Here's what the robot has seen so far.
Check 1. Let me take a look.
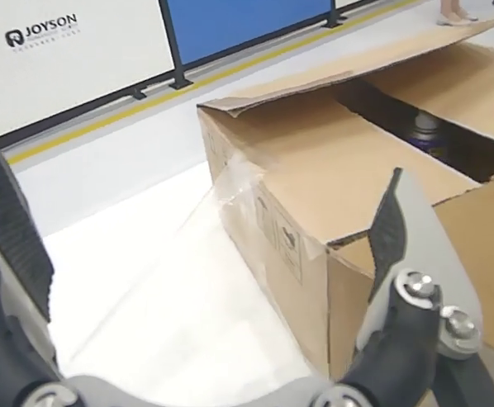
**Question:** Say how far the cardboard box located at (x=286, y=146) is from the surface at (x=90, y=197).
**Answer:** approx. 62.9 inches

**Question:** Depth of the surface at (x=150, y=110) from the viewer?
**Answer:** approx. 92.7 inches

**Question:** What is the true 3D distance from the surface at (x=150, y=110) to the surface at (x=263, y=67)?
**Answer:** approx. 33.4 inches

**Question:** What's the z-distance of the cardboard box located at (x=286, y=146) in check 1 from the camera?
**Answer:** approx. 12.6 inches

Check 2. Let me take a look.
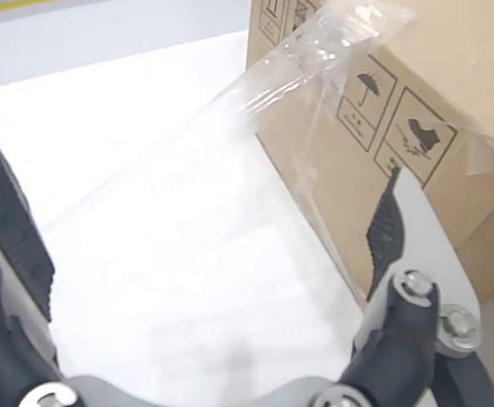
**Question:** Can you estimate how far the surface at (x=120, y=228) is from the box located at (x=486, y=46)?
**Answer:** approx. 9.9 inches

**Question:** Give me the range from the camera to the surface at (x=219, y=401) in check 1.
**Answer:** approx. 13.2 inches

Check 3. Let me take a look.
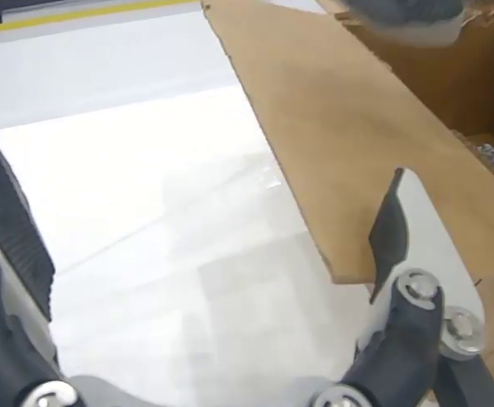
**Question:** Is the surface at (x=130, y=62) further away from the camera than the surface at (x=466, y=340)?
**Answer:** yes

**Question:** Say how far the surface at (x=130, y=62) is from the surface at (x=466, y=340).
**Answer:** approx. 72.5 inches

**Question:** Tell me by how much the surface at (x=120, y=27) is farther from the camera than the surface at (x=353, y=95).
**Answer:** approx. 65.9 inches

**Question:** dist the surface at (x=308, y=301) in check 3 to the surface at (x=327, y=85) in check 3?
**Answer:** approx. 6.9 inches

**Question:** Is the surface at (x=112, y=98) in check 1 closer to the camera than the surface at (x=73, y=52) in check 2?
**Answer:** no

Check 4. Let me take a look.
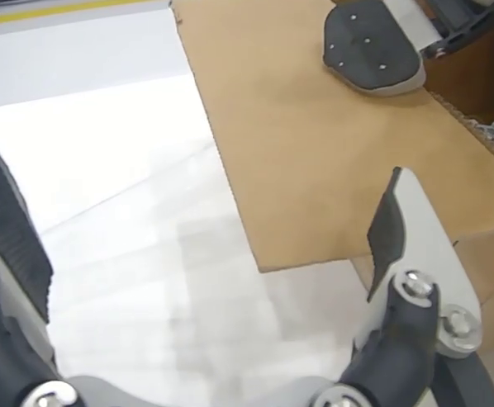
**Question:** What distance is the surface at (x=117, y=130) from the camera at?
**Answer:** approx. 15.9 inches

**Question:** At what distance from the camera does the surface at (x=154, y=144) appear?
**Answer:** approx. 15.6 inches

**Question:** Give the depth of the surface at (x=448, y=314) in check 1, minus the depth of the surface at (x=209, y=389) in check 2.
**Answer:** -5.9 inches

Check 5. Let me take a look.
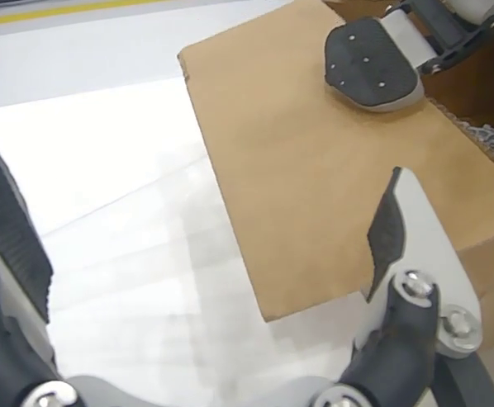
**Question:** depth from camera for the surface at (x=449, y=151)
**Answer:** approx. 7.8 inches

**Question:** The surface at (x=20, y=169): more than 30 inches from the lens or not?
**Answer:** no

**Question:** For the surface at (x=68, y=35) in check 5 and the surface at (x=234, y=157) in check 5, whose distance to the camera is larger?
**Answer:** the surface at (x=68, y=35) in check 5

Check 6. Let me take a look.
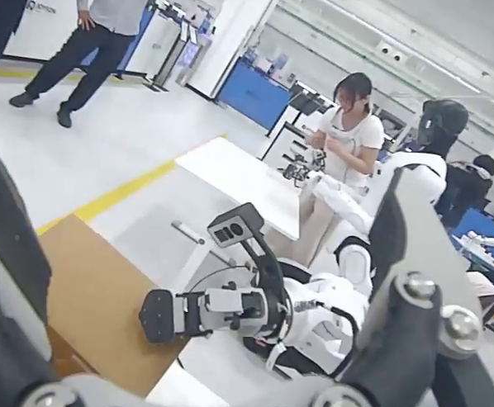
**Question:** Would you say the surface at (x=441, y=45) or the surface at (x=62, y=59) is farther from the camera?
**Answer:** the surface at (x=441, y=45)

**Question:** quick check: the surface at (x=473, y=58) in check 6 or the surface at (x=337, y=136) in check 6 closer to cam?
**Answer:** the surface at (x=337, y=136) in check 6

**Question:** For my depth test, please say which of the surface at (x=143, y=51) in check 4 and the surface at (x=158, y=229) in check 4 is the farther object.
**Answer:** the surface at (x=143, y=51) in check 4

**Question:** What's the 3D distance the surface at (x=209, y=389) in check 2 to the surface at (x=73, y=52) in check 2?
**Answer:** approx. 66.8 inches

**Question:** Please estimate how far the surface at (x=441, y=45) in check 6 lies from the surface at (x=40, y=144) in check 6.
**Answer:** approx. 208.9 inches

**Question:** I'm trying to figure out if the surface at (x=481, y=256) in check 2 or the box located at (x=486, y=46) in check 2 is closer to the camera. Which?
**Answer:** the box located at (x=486, y=46) in check 2

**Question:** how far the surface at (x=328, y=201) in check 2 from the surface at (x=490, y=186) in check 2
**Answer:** approx. 4.9 inches

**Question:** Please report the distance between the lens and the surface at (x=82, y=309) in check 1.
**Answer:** approx. 16.5 inches

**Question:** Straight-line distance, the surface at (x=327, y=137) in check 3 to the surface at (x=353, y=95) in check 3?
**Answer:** approx. 1.9 inches

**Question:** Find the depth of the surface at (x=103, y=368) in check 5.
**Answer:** approx. 10.3 inches

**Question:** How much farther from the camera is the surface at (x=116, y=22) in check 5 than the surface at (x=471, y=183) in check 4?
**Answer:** 67.2 inches

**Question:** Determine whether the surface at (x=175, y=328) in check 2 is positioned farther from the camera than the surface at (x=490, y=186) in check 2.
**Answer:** yes

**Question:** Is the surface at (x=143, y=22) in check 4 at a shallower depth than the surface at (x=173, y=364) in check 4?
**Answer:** no

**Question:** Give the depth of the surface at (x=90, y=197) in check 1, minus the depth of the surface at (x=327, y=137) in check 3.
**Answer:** 60.9 inches

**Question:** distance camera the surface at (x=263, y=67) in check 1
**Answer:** approx. 104.6 inches

